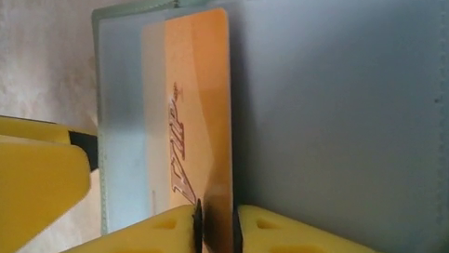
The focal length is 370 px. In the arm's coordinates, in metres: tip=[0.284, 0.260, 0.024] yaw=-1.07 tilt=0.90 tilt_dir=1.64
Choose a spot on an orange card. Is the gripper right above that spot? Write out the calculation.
Orange card: at (198, 141)
Going straight down, the gripper lands at: (218, 223)
Gap right in the picture ≈ -0.010 m
Gap up in the picture ≈ 0.019 m
Picture right, in the arm's axes = (cos(yaw), sin(yaw)) = (cos(-1.07), sin(-1.07)) = (0.480, -0.877)
Picture up, in the arm's axes = (-sin(yaw), cos(yaw)) = (0.877, 0.480)
Move = gap right · picture right + gap up · picture up = -0.010 · (0.480, -0.877) + 0.019 · (0.877, 0.480) = (0.012, 0.018) m
Goal = tip + move = (0.284, 0.260) + (0.012, 0.018) = (0.296, 0.278) m
Length of the move = √(0.012² + 0.018²) = 0.022 m
Lined up (within 0.02 m)? 0.022 ≥ 0.02, so no
